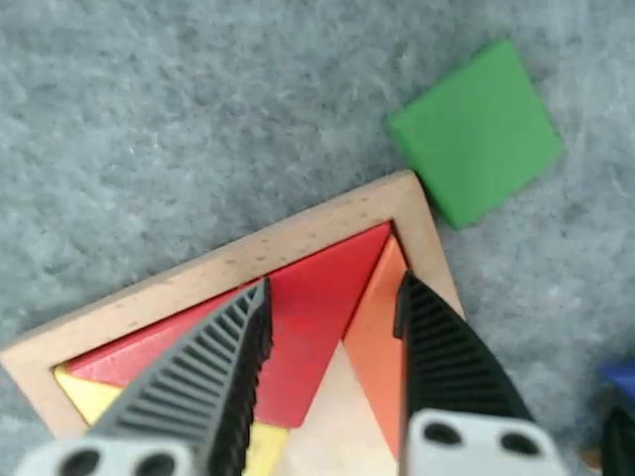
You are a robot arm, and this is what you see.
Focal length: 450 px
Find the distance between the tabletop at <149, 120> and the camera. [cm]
Roughly 11.2 cm
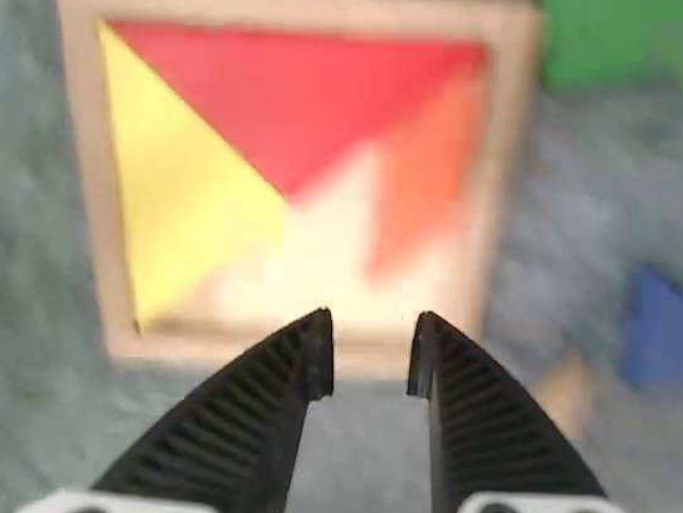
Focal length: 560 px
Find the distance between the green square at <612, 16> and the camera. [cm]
Roughly 13.0 cm
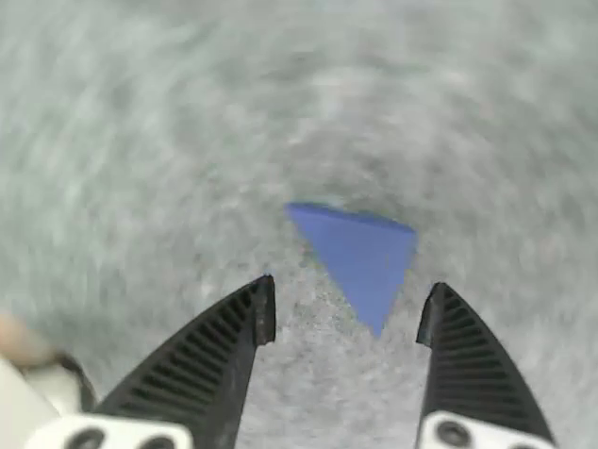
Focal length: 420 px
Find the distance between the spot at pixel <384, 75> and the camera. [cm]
Roughly 13.9 cm
